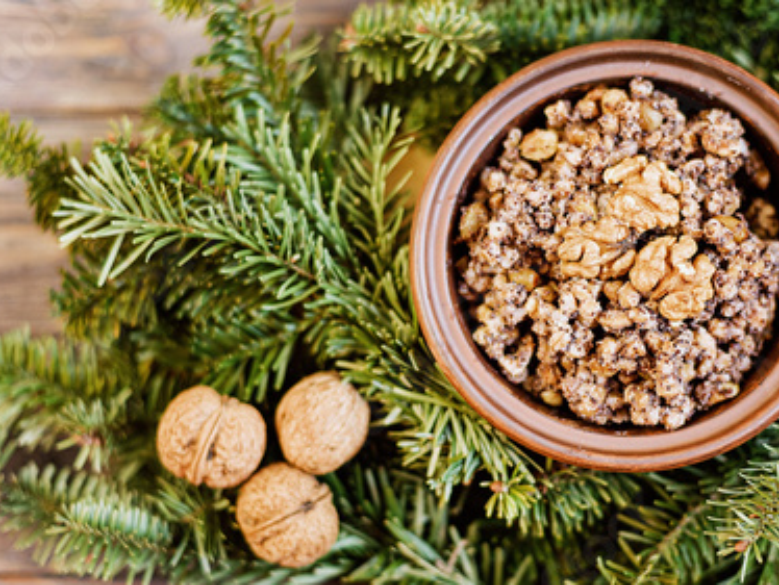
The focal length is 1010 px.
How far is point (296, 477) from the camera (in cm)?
40.0
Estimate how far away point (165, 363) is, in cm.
43.1
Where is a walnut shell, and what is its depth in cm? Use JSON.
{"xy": [211, 438], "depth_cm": 39.1}
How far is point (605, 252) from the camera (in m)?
0.34
